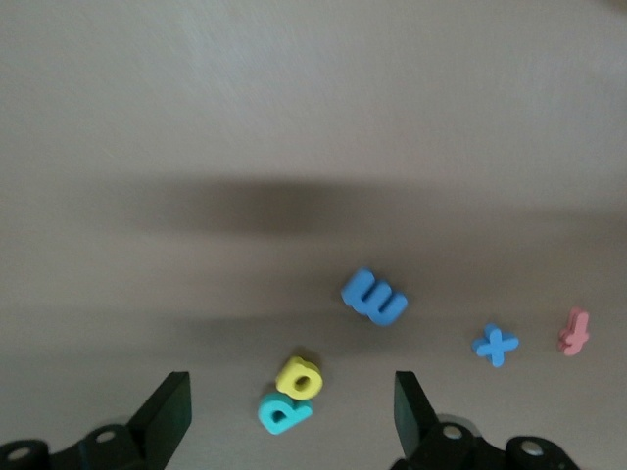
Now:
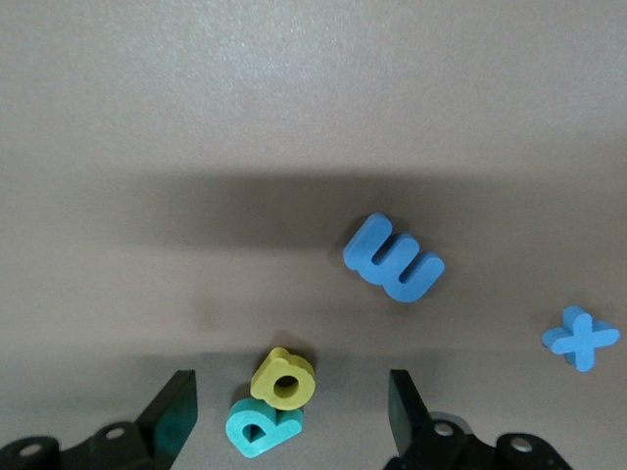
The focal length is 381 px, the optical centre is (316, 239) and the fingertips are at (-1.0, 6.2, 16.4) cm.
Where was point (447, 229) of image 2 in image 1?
[408, 277]
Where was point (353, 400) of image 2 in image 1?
[347, 392]
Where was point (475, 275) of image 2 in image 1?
[427, 306]
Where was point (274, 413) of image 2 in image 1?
[293, 402]
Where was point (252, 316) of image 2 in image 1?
[278, 335]
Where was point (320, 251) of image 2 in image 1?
[325, 291]
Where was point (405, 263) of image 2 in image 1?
[382, 300]
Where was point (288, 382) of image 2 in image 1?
[303, 380]
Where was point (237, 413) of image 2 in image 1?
[266, 403]
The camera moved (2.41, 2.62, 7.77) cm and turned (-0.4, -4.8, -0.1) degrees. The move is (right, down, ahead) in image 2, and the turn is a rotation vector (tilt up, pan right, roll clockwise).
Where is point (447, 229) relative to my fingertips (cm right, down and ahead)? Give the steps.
Same point in image 1: (408, 277)
Lens distortion: small
With the camera's turn undone = (408, 277) rotated by (0.4, 4.8, 0.1) degrees = (442, 275)
Disparity in y = 275 - 229 = 46 px
Pixels from centre = 275 - 239 = 36 px
Depth = (focal length * move down - pixels from centre * move ahead) / disparity = (381 * 2.62 - 36 * 7.77) / 46 = (998.22 - 279.72) / 46 = 718.5 / 46 = 15.6 cm
Right of the camera = (x - centre x) * depth / focal length = (447 - 316) * 15.6 / 381 = 5.4 cm
Down from the camera = (y - centre y) * depth / focal length = (229 - 239) * 15.6 / 381 = -0.4 cm
From the fingertips = (right, down, depth) - fingertips = (5.4, -0.4, 15.6) - (-1.0, 6.2, 16.4) = (6.4, -6.6, -0.8) cm
Between the fingers? no
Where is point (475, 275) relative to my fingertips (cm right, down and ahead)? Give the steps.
Same point in image 1: (427, 306)
Lens distortion: small
With the camera's turn undone = (427, 306) rotated by (0.4, 4.8, 0.1) degrees = (462, 305)
Disparity in y = 305 - 275 = 30 px
Pixels from centre = 305 - 239 = 66 px
Depth = (focal length * move down - pixels from centre * move ahead) / disparity = (381 * 2.62 - 66 * 7.77) / 30 = (998.22 - 512.82) / 30 = 485.4 / 30 = 16.2 cm
Right of the camera = (x - centre x) * depth / focal length = (475 - 316) * 16.2 / 381 = 6.8 cm
Down from the camera = (y - centre y) * depth / focal length = (275 - 239) * 16.2 / 381 = 1.5 cm
From the fingertips = (right, down, depth) - fingertips = (6.8, 1.5, 16.2) - (-1.0, 6.2, 16.4) = (7.8, -4.7, -0.2) cm
Between the fingers? no
